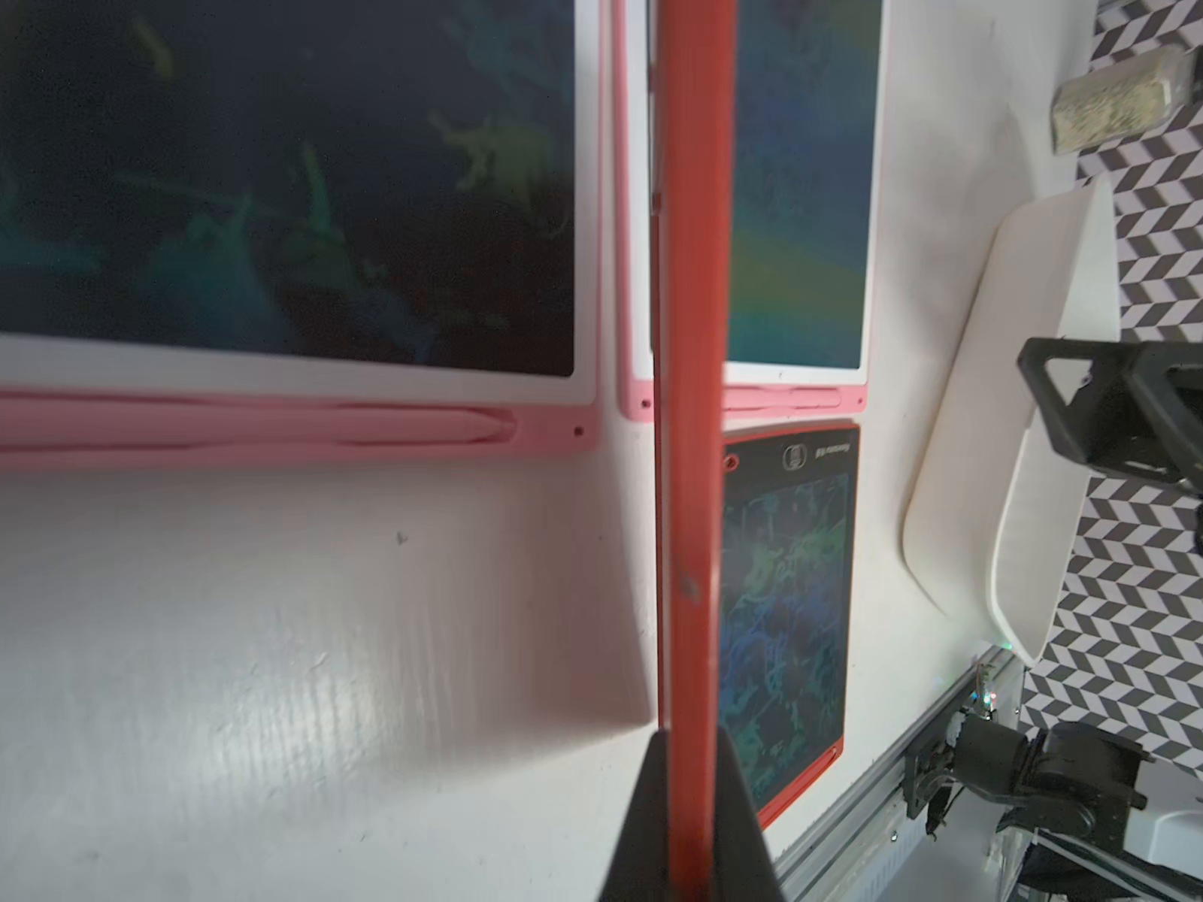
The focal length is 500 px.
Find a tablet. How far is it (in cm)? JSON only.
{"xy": [787, 543], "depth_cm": 28.9}
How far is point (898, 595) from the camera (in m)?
0.411
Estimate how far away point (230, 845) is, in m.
0.132
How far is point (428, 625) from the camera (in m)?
0.162
